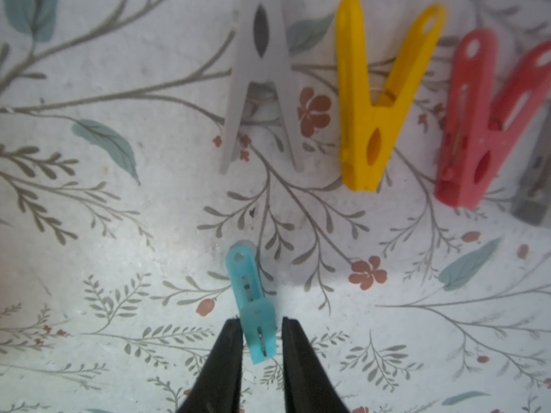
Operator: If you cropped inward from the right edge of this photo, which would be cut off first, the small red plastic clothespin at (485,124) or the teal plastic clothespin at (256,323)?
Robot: The small red plastic clothespin.
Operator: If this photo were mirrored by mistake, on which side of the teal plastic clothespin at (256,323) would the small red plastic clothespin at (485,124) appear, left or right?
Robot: Left.
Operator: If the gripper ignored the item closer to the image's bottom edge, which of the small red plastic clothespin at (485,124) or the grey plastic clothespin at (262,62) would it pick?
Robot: The grey plastic clothespin.
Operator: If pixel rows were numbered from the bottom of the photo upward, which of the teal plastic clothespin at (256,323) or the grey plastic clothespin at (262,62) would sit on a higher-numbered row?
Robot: The grey plastic clothespin.
